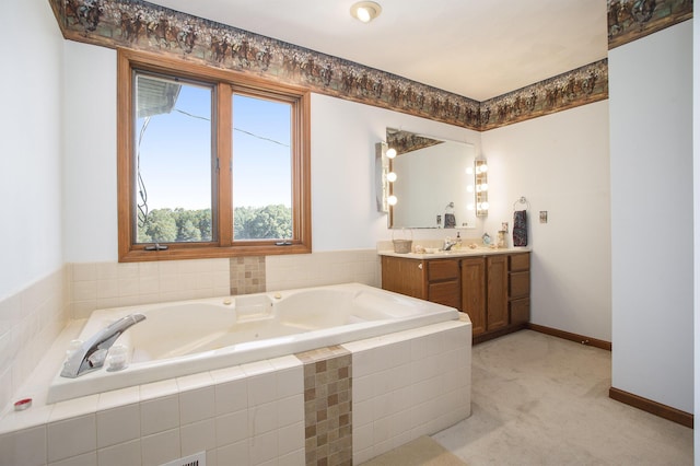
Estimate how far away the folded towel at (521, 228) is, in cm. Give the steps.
Opposite edges: (520, 210), (520, 247)
True span ≈ 40.0 cm
Span in the image = 247 − 210 = 37 px
Focal length ≈ 330 px
Depth = focal length × true span / span in the image = 330 × 40.0 / 37 = 356.8 cm
